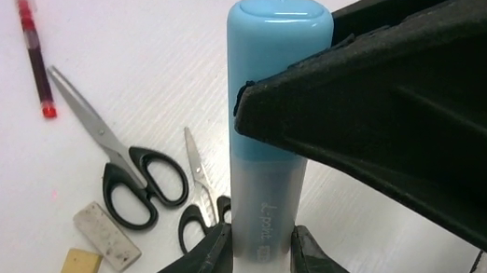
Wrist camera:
Side to side, the width of the white eraser @ [118, 250] is about 20 millimeters.
Relative to the camera, the white eraser @ [118, 250] sits at a depth of 269 millimeters.
The distance between the camera and the blue highlighter @ [275, 31] comes out to 77 millimeters.
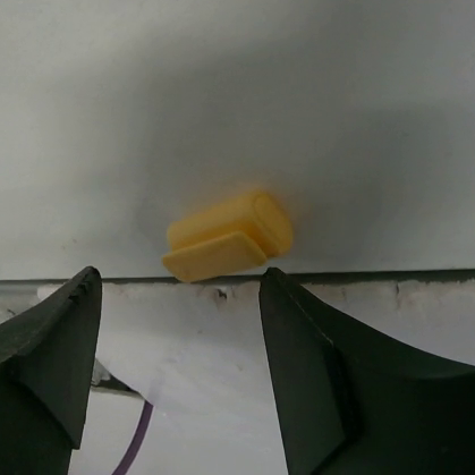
Side to side, the width of the yellow cap @ [230, 237] is about 22 millimeters.
Relative to the camera, the yellow cap @ [230, 237] sits at a depth of 136 millimeters.
